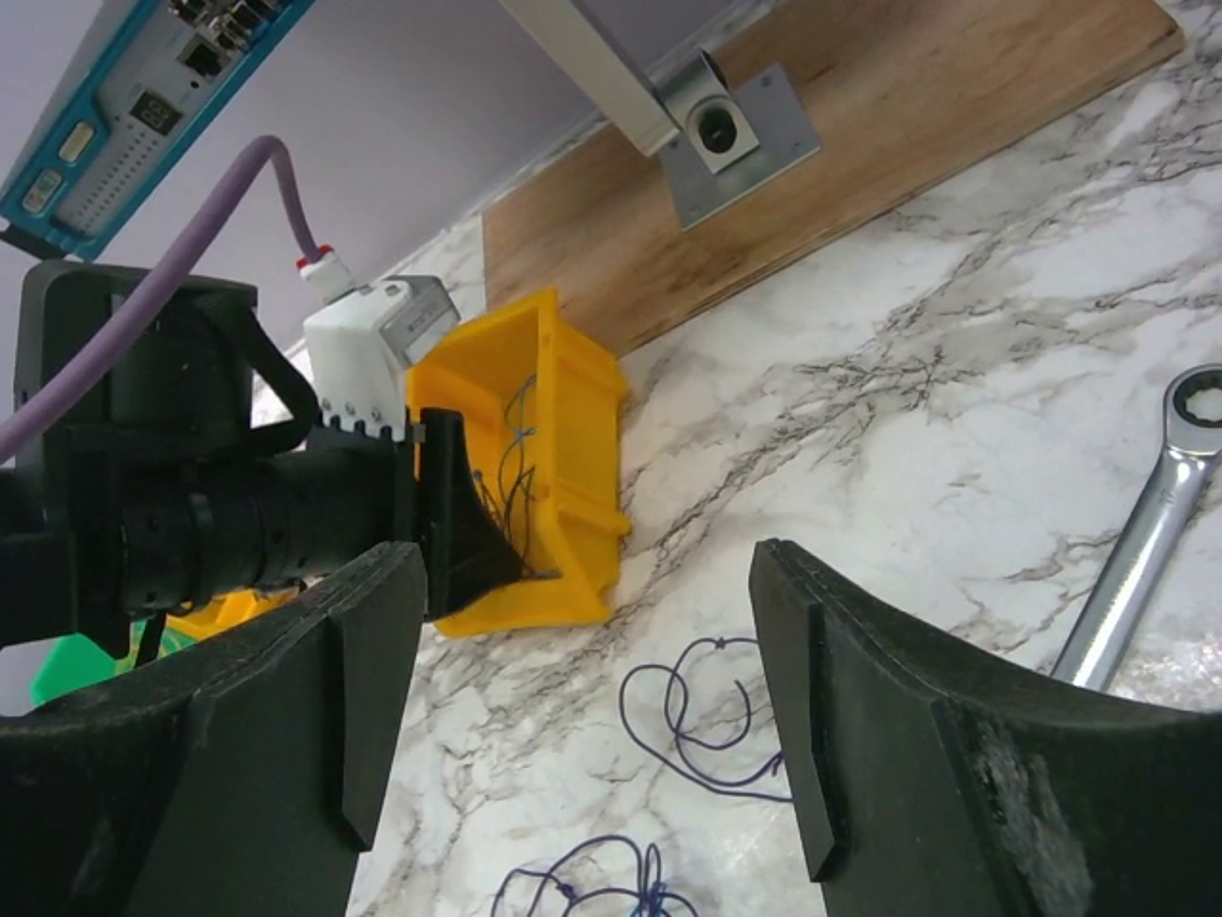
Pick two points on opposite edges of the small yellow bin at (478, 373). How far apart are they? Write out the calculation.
Actual span ≈ 18.5 cm
Edges: (508, 306), (538, 625)
Span in the image = √((538 − 508)² + (625 − 306)²) = 320 px
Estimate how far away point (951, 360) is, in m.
0.371
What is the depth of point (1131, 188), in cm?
35.4
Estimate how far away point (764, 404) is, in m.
0.424
